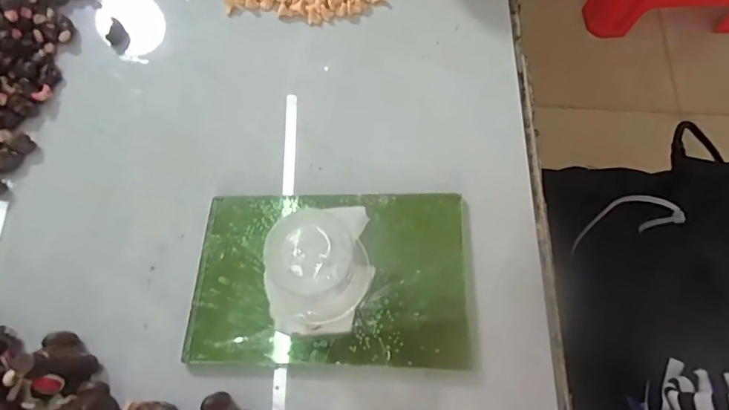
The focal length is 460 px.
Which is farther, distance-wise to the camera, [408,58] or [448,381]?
[408,58]

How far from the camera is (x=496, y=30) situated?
0.22 meters

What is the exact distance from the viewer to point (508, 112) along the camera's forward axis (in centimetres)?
21.0

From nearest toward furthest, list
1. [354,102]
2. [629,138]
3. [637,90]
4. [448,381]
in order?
[448,381] → [354,102] → [629,138] → [637,90]

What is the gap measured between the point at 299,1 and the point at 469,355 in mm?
172

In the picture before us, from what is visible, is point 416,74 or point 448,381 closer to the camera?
point 448,381

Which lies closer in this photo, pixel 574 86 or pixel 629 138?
pixel 629 138

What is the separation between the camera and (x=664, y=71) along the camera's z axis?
123.9 cm

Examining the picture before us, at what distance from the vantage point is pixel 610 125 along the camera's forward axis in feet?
3.33

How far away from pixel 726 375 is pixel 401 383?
199 mm

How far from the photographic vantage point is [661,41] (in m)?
1.21

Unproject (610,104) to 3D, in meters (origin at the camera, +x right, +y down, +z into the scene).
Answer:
(0.702, -0.287, 1.316)

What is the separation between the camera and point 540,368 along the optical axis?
0.568ft

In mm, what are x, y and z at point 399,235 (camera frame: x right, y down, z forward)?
(14, 12, 181)

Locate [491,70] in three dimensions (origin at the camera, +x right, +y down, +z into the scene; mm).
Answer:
(59, -63, 216)

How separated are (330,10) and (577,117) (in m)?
0.96

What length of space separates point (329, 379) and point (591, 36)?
135.6 cm

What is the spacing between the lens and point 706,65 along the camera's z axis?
47.30 inches

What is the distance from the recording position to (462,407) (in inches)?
6.52

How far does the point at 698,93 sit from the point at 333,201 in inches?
55.76

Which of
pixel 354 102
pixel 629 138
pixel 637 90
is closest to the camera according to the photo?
pixel 354 102

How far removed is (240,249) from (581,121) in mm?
1024

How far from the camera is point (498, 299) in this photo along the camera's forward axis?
0.587ft
